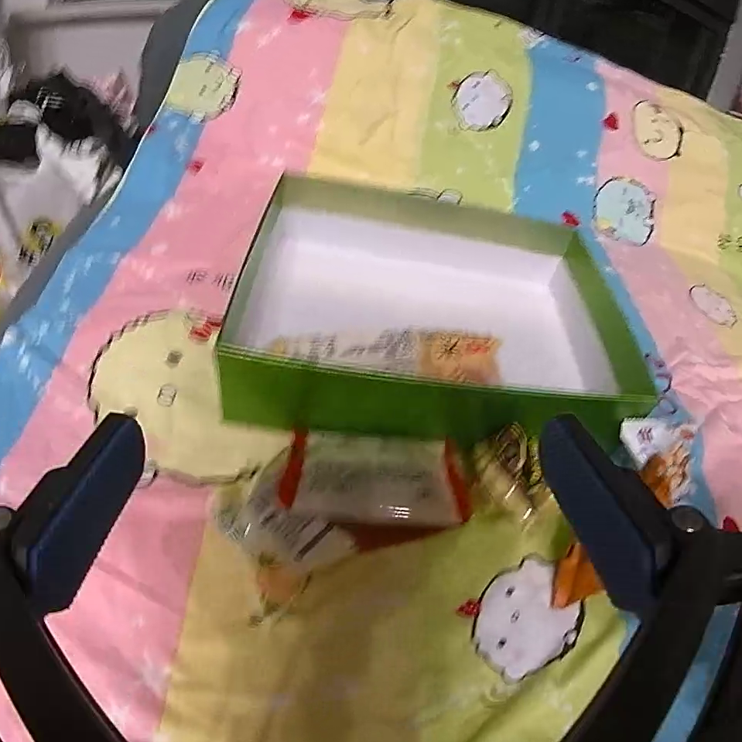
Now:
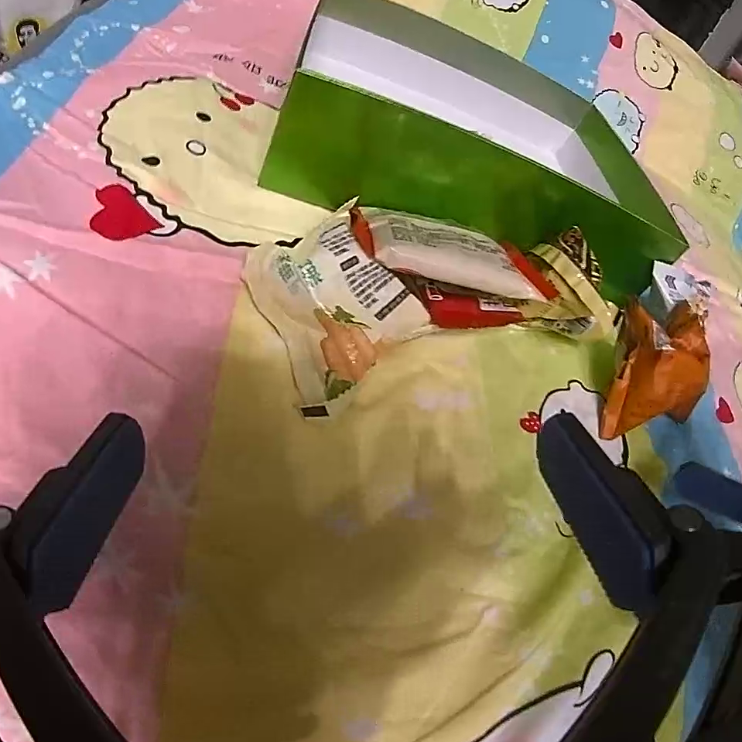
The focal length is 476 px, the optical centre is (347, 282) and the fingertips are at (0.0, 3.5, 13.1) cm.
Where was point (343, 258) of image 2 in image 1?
[265, 514]
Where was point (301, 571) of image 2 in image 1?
[248, 732]
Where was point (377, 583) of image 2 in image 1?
out of view
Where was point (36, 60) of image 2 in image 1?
[34, 310]
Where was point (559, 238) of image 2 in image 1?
[498, 438]
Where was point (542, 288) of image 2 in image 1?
[463, 508]
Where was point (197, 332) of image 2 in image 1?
[172, 563]
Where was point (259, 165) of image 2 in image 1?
[225, 398]
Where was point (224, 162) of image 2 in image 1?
[192, 404]
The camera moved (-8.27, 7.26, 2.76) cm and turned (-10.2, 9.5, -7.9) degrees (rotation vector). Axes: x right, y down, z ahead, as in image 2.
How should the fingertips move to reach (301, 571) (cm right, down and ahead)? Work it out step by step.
Same point in image 1: (248, 732)
Lens distortion: too large to triangulate
Depth ~ 13.2 cm
Right of the camera ~ -1.5 cm
Down from the camera ~ 9.3 cm
Offset = (right, down, depth) - fingertips = (-1.5, 9.3, 13.2) - (0.0, 3.5, 13.1) = (-1.5, 5.8, 0.1) cm
Between the fingers? no
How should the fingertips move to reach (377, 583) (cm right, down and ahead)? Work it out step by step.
Same point in image 1: out of view, so can't triangulate
Depth ~ 13.8 cm
Right of the camera ~ 1.0 cm
Down from the camera ~ 10.2 cm
Offset = (right, down, depth) - fingertips = (1.0, 10.2, 13.8) - (0.0, 3.5, 13.1) = (1.0, 6.7, 0.7) cm
Between the fingers? no
